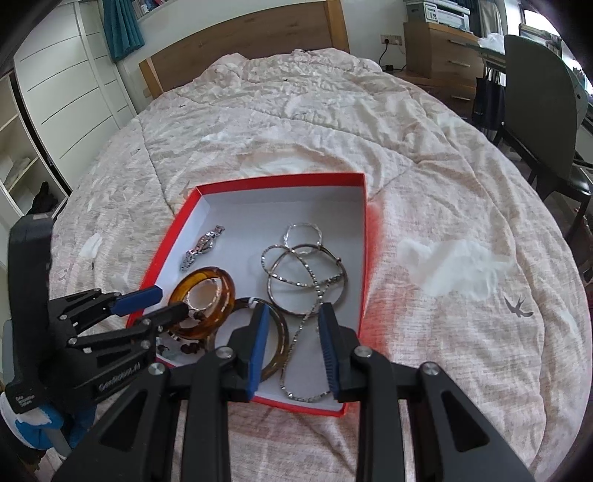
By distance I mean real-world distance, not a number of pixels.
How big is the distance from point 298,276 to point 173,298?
12.8cm

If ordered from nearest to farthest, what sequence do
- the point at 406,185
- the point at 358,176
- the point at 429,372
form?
the point at 429,372 → the point at 358,176 → the point at 406,185

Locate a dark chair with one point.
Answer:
(537,92)

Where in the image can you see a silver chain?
(294, 341)

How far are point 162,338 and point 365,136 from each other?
385 mm

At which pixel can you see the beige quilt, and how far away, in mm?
(444, 185), 220 mm

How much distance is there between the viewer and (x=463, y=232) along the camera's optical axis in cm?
17.6

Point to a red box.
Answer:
(361, 222)

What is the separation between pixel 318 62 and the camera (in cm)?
81.9

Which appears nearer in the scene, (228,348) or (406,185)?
(228,348)

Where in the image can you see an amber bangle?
[224,283]

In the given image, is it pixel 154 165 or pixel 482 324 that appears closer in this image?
pixel 482 324

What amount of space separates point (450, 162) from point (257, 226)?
26.4cm

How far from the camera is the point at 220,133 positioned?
449mm

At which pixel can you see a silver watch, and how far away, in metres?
[202, 246], 0.246 metres

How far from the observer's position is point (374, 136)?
313mm

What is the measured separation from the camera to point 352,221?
0.715 feet

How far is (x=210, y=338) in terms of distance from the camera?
0.18 metres

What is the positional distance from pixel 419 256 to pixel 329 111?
15.33 inches

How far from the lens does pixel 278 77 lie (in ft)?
2.50

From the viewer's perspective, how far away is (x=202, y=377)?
6.2 centimetres

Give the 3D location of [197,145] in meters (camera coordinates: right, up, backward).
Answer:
(-0.214, 0.232, -0.436)

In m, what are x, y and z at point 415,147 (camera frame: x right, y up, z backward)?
(0.179, 0.150, -0.274)
